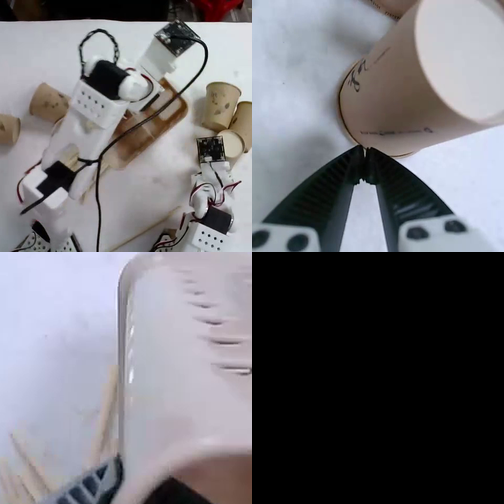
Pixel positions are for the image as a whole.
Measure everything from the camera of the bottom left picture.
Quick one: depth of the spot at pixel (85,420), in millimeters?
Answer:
312 millimeters from the camera.
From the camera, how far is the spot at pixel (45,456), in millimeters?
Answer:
314 millimeters.
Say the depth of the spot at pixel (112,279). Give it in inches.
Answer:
About 12.7 inches.
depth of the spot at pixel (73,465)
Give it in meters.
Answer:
Roughly 0.309 meters from the viewpoint.
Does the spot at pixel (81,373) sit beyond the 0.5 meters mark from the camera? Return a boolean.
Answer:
false
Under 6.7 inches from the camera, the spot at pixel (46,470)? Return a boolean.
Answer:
false
